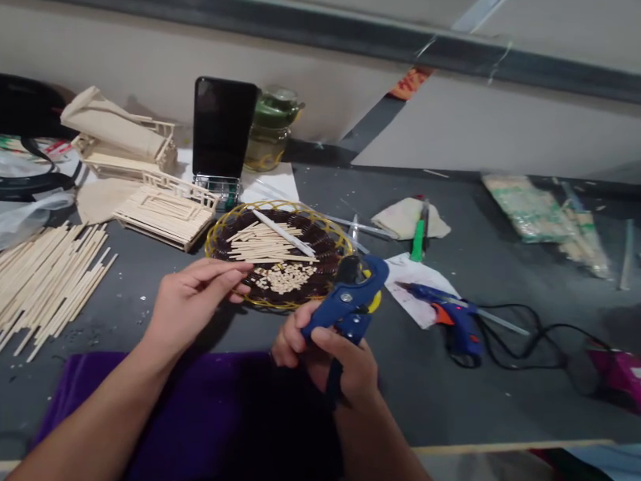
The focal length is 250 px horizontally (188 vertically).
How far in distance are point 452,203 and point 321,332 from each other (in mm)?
534

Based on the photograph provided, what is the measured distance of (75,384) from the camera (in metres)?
0.21

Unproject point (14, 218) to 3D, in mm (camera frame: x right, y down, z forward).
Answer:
(-381, -37, 215)

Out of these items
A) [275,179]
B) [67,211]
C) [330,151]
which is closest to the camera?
[67,211]

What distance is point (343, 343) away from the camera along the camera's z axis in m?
0.23

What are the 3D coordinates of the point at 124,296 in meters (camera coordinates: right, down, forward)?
(-0.257, 0.101, 0.274)

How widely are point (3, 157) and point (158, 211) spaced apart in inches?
10.96

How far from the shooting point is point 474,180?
2.336 ft

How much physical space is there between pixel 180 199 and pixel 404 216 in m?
0.41

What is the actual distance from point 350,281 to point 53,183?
16.92 inches

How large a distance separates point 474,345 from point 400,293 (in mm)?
118

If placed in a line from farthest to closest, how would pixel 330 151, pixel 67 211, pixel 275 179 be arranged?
pixel 330 151, pixel 275 179, pixel 67 211

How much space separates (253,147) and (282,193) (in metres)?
0.12

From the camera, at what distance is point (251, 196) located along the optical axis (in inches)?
16.62

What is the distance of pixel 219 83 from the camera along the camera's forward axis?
27.1 cm

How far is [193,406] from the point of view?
0.817 feet

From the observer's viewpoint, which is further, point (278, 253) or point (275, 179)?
point (275, 179)

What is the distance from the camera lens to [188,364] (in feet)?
0.86

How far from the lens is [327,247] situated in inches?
16.36

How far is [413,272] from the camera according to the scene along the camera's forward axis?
0.49 meters

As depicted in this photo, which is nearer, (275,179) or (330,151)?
(275,179)

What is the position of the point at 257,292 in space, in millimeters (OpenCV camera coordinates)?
(-85, 94, 332)
